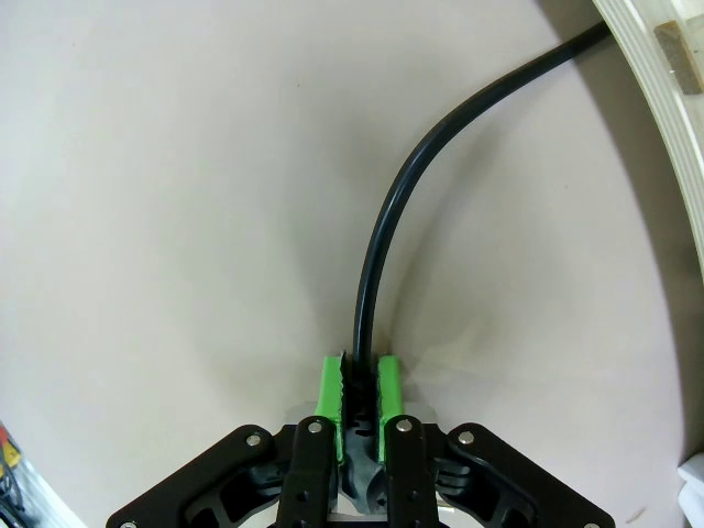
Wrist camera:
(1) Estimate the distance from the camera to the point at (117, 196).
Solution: 14.9 cm.
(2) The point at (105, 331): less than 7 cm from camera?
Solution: Nope.
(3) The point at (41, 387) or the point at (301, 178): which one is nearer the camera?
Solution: The point at (301, 178).
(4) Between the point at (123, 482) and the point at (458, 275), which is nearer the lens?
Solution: The point at (458, 275).
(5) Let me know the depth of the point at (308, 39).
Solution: 12.8 cm.
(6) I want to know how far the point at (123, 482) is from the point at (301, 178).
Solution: 21.0 cm.
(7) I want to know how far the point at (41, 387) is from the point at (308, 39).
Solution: 23.8 cm.
